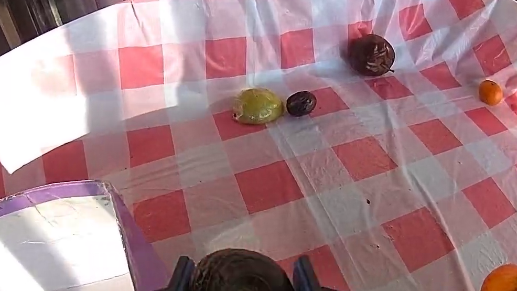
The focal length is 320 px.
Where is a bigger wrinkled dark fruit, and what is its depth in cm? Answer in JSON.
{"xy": [372, 53], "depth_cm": 40.4}
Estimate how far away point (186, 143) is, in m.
0.382
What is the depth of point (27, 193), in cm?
19.0
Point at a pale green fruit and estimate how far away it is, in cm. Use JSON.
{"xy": [258, 107], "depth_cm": 38.1}
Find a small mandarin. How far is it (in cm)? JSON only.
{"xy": [489, 92], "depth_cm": 37.4}
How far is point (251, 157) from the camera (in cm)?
35.6
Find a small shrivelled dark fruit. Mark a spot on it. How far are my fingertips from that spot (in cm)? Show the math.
Where the fingertips would meet: at (244, 270), depth ≈ 13.1 cm
Small shrivelled dark fruit: at (301, 103), depth ≈ 37.2 cm
Ahead = object depth − fingertip depth = 37.2 − 13.1 = 24.1 cm
Right of the fingertips ≈ 6.6 cm
Down from the fingertips ≈ -13.4 cm
Total distance = √(ahead² + right² + down²) = √(24.1² + 6.6² + (-13.4)²) = 28.4 cm
